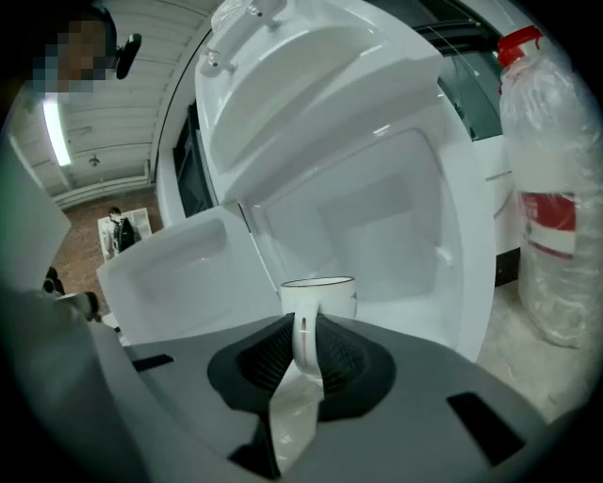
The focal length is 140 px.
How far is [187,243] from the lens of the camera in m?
0.191

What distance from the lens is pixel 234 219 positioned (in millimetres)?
210

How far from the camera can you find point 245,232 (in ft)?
0.717

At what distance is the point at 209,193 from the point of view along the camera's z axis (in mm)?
1426

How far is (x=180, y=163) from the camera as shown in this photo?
190.1cm

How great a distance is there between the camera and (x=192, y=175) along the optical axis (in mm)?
1678

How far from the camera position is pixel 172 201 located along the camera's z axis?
1809mm

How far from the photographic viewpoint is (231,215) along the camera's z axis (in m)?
0.207

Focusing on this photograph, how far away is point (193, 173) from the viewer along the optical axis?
1642 millimetres
